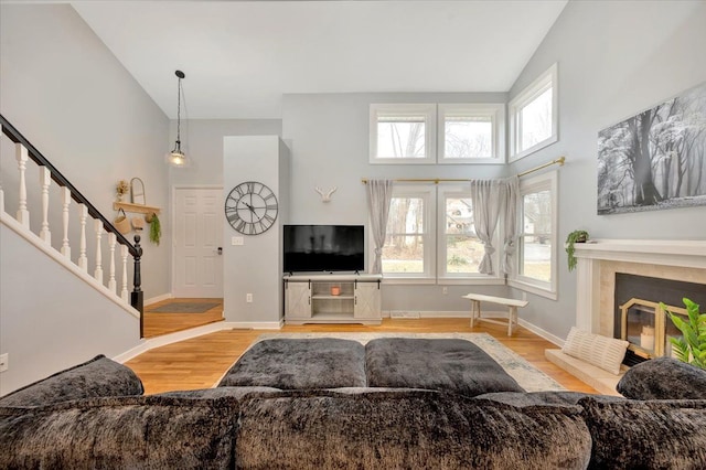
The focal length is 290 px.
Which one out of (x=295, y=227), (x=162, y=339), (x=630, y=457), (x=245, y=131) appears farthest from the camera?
(x=245, y=131)

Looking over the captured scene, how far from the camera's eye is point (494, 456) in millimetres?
674

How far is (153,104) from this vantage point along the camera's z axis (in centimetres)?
504

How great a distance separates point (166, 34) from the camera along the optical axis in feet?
12.2

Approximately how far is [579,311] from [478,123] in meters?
3.14

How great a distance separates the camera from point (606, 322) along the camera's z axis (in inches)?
113

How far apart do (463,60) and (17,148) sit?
4.89 meters

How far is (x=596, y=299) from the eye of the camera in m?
2.94

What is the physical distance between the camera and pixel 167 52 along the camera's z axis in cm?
401

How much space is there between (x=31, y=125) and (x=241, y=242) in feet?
8.34

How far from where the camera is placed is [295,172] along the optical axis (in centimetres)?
467

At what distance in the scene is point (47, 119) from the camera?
341 cm

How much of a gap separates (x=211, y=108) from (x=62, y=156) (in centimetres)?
225

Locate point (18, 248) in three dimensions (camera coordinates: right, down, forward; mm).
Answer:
(-2545, 105, 2223)

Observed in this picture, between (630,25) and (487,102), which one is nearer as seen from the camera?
(630,25)

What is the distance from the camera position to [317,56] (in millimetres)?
4023

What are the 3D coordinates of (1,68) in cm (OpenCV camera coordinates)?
(-360, -170, 300)

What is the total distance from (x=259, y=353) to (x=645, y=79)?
375cm

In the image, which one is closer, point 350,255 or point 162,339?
point 162,339

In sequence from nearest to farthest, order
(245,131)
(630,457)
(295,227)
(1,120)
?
(630,457) < (1,120) < (295,227) < (245,131)

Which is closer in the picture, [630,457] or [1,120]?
[630,457]

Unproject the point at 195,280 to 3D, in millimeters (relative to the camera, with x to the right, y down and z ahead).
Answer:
(-2865, 834, 5328)

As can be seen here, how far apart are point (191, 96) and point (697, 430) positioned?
19.9ft
